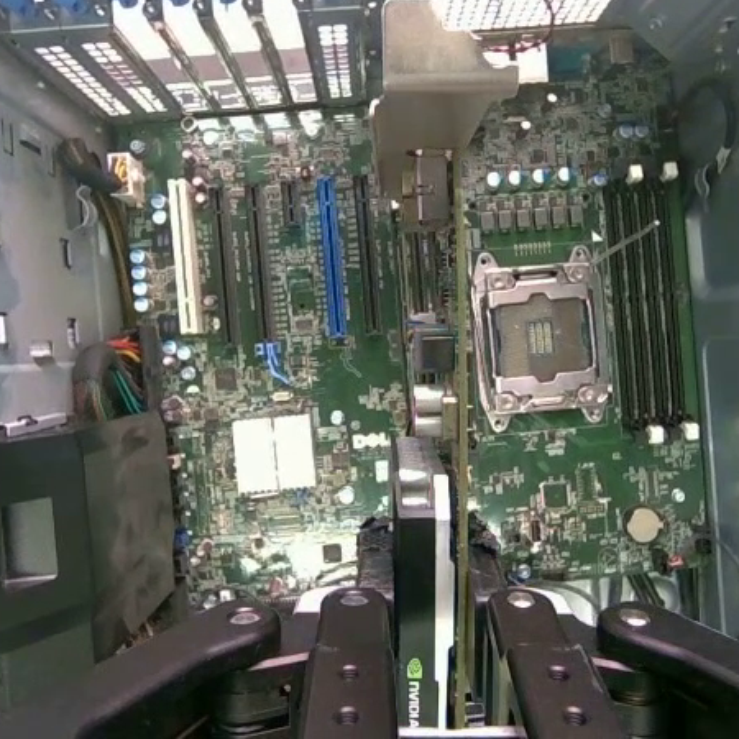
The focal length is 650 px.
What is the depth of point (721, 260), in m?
0.348
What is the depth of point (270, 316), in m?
0.371
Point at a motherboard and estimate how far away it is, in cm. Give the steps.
Pixel: (299, 307)
Edge pixels: (164, 364), (688, 309)
Size in the image = √((688 − 164)² + (364 − 309)²) = 527 px
Actual size ≈ 30.4 cm
Distance from the camera = focal length × actual size ÷ size in the image = 650 × 30.4 ÷ 527 = 37.5 cm
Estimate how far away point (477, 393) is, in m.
0.372
